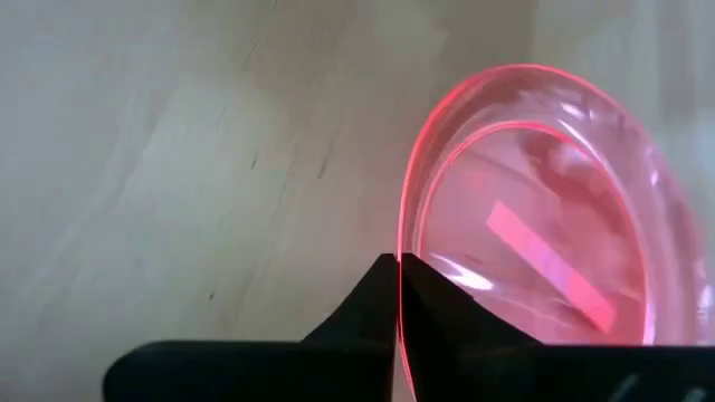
Which is nearer in depth, the surface at (291,28) or the surface at (352,297)?
Answer:
The surface at (352,297)
how far away is the surface at (563,188) from the camera in this shot
Answer:
Approx. 162mm
need distance the surface at (563,188) to the surface at (291,28)
Answer:
Approx. 135mm
which of the surface at (566,289) and the surface at (171,56) does the camera see from farther away
Answer:
The surface at (566,289)
Are the camera and the surface at (639,204) separated by more than 100mm? (Y/N)
Answer:
Y
Please estimate how far the surface at (639,204) lies from the surface at (171,56).
Answer:
Approx. 216mm
Estimate how far the surface at (352,297) lies from the surface at (544,204) in the physical scene.
Answer:
Approx. 117mm
How far away from the viewer does the surface at (544,204) sit?
Answer:
Approx. 156mm
